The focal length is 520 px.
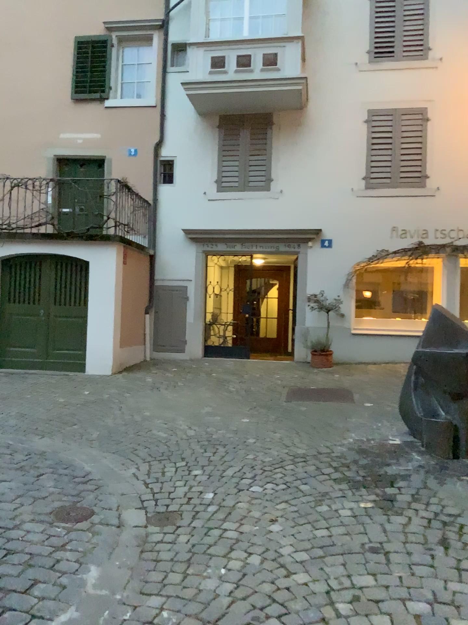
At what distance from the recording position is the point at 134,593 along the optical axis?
241 cm

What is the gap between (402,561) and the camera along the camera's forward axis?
8.44 feet

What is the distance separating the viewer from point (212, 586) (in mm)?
2449

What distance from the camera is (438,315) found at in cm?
468

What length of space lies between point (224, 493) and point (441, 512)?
1.39 metres

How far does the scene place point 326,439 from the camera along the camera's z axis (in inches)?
182

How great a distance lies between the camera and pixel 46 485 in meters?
3.71

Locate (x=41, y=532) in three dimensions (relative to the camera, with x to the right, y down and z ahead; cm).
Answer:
(-110, 129, 296)

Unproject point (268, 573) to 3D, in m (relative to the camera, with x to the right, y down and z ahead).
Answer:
(0.17, 1.30, 2.52)

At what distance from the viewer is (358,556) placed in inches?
104

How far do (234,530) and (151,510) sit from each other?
632 mm

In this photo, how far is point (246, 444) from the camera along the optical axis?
4.66 meters

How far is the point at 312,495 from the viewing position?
11.3 ft

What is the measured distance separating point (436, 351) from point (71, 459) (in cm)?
313

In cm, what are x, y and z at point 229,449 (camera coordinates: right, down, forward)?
(-3, 126, 455)
